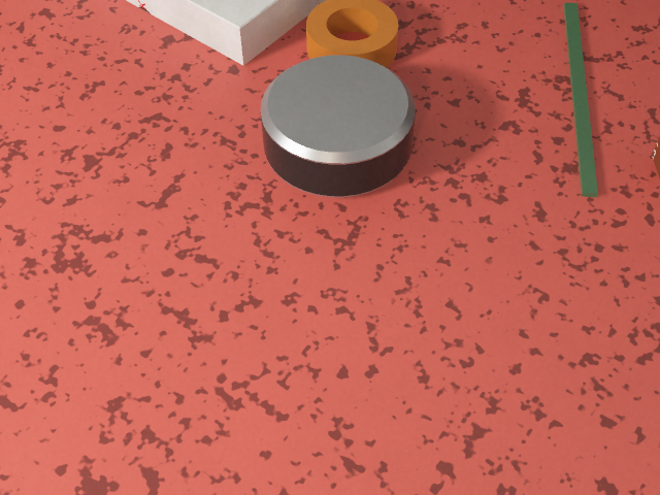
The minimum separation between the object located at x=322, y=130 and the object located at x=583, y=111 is 94 millimetres.
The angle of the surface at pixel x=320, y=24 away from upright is 90 deg.
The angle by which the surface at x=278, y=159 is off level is 90 deg.
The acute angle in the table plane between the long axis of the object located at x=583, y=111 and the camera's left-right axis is 84 deg.
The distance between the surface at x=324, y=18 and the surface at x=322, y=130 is 116 millimetres.
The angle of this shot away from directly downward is 38 deg.
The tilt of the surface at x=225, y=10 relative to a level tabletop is 0 deg.
